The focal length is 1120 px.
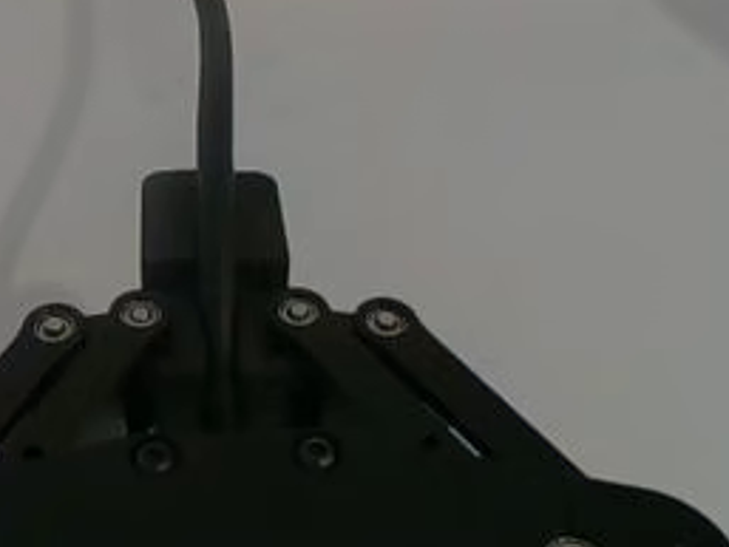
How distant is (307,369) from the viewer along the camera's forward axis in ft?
0.502

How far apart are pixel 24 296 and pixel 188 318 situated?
13.0 cm

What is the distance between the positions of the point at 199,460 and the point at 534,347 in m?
0.159

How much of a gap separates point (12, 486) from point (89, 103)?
0.639 ft

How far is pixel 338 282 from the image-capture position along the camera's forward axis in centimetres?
26.9

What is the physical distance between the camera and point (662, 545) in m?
0.119

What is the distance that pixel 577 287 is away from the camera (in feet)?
0.911

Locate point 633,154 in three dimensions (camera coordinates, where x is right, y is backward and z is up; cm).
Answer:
(6.7, -29.6, 3.1)

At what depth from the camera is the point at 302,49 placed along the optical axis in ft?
0.986

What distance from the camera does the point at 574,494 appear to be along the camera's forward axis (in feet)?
0.404

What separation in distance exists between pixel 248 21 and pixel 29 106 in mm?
65

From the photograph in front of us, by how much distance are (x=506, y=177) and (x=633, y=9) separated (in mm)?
68

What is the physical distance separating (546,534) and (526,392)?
0.482 ft

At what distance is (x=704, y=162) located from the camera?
296mm

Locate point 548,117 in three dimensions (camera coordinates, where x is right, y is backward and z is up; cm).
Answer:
(4.7, -29.8, 4.1)

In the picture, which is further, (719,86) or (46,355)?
(719,86)

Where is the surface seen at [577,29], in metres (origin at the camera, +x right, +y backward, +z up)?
(0.057, -0.312, 0.067)

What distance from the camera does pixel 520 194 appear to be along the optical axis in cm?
28.8

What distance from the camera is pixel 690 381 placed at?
270 mm
